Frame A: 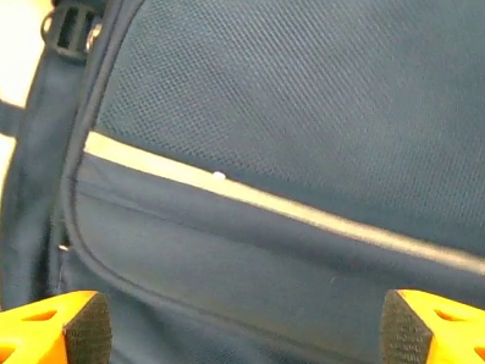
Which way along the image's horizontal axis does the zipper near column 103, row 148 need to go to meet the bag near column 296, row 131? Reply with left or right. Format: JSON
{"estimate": "right"}
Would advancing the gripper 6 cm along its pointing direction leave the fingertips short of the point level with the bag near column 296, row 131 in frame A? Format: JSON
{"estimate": true}
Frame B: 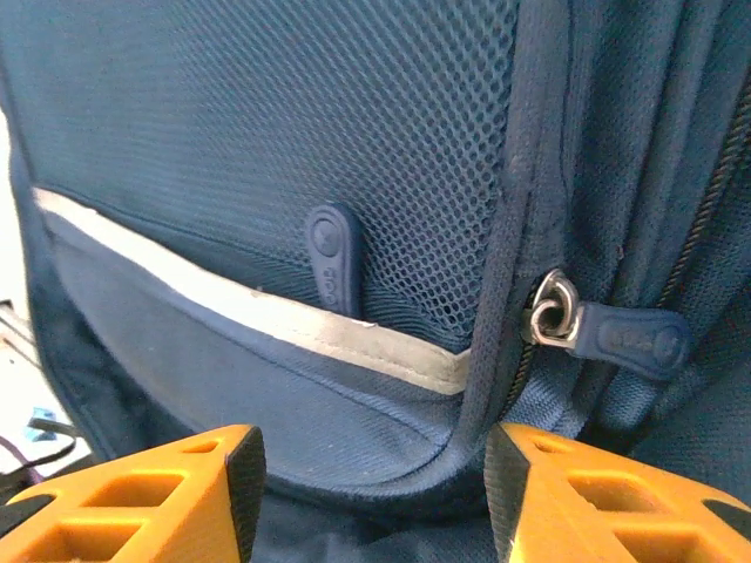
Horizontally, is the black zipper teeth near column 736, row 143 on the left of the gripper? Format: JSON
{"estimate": false}
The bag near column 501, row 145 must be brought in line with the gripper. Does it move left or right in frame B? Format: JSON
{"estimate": "left"}
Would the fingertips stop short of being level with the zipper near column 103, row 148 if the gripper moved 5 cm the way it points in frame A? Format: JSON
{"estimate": true}
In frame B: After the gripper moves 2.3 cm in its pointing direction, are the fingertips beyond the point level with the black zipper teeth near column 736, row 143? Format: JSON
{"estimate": true}
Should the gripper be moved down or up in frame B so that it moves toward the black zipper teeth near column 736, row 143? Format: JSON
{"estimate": "up"}
